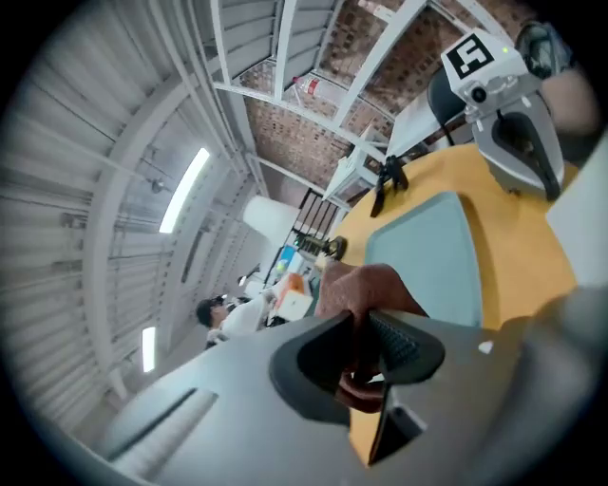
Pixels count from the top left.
How far into the scene is point column 247, row 121, counting from the camera? Give it in centimeters. Number only.
185.7
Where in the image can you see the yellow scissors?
not in frame
Who's farther from the camera here, point column 275, row 141 or point column 259, row 251?
point column 259, row 251
Find the tray and give the pixel.
column 433, row 256
